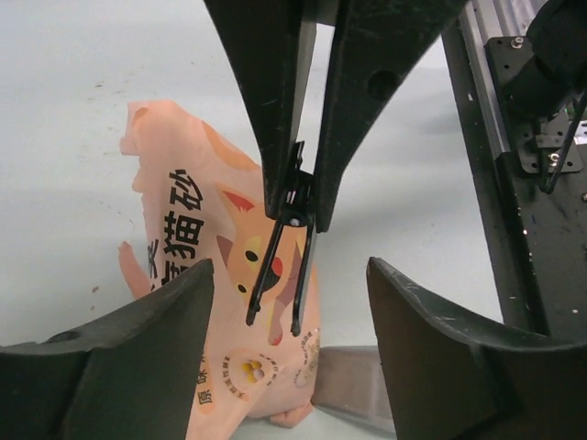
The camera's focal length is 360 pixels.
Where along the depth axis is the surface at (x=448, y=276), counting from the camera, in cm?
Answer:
38.0
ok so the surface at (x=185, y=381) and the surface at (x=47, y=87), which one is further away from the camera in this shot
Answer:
surface at (x=47, y=87)
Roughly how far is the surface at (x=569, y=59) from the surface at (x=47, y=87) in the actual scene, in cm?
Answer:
60.7
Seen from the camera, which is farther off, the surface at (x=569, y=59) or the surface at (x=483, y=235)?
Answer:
surface at (x=483, y=235)
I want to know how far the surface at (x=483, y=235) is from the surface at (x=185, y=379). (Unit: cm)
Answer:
37.2
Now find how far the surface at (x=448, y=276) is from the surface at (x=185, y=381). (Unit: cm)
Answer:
33.0
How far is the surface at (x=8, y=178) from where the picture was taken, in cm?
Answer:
43.4
